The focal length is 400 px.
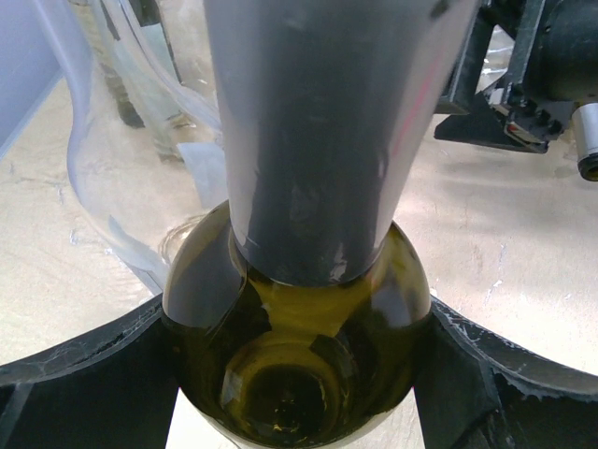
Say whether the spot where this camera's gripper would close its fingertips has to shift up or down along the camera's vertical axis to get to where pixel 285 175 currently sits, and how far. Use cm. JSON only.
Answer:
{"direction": "up", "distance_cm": 3.5}

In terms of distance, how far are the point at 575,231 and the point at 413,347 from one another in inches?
13.03

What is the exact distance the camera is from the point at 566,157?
38.1cm

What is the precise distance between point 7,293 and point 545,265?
1.415 feet

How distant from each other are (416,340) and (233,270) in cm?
4.5

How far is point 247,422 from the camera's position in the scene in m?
0.10

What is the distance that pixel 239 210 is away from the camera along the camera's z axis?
0.09m

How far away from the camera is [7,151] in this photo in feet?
1.32

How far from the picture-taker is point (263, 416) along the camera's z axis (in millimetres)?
97

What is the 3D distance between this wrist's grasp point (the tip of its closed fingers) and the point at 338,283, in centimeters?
5.7

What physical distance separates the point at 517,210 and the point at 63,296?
387 millimetres

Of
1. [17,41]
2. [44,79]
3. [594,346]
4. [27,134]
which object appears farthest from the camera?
[44,79]

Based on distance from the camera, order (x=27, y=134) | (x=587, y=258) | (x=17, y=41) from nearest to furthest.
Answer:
1. (x=587, y=258)
2. (x=27, y=134)
3. (x=17, y=41)

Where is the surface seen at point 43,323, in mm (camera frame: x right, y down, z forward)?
(-191, 74, 307)

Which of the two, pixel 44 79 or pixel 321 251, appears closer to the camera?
pixel 321 251

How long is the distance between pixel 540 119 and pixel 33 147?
0.44 metres

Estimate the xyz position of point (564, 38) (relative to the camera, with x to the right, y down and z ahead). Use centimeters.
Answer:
(14.1, -9.9, 20.5)

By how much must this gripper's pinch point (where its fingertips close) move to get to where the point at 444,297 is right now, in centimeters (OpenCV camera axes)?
(11.4, 3.1, 16.0)

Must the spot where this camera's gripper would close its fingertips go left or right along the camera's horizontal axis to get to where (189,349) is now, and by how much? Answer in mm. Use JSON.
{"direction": "left", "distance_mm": 26}

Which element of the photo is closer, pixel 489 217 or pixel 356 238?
pixel 356 238

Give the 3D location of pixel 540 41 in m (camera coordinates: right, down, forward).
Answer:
(0.132, -0.100, 0.211)

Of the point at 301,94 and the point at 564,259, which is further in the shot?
the point at 564,259

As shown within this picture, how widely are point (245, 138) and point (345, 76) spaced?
2.1 centimetres

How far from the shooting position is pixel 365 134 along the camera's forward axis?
6.6 cm

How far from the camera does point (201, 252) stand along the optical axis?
10.1 centimetres

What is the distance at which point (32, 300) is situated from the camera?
0.32m

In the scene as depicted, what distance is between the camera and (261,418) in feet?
0.32
